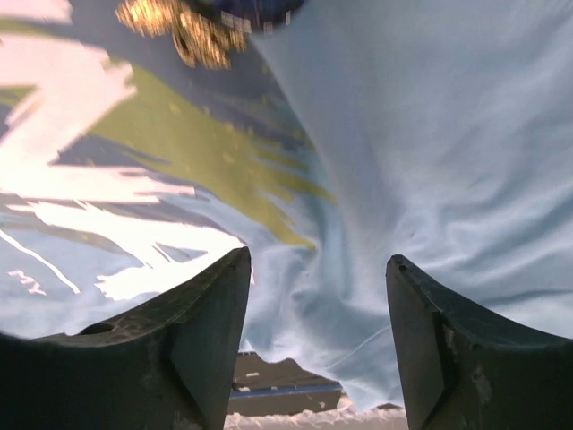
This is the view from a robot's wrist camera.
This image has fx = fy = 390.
Q: camera to the spot at x=422, y=190 distance pls
Answer in cm. Round it. Number only.
A: 16
Q: Estimate the distance from the camera to the spot at x=149, y=349. Answer in cm. Round it. Number only.
A: 7
Q: How much distance lies between the spot at x=346, y=100 and the spot at x=149, y=349, point to point? Answer in cm. Round it. Number only.
A: 11
Q: Is the spot at x=489, y=287 located more distant from the camera compared to the spot at x=346, y=100? Write 1 for yes and 0 for no.
A: 1
Q: need distance the spot at x=11, y=391 to the spot at x=489, y=287
Answer in cm. Round it. Number only.
A: 19
Q: Please determine whether the spot at x=328, y=300 is closer to the camera than the spot at x=11, y=391. Write 1 for yes and 0 for no.
A: 0
Q: From the camera, how far is the spot at x=276, y=108? Answer in cm. Round it. Number only.
A: 15
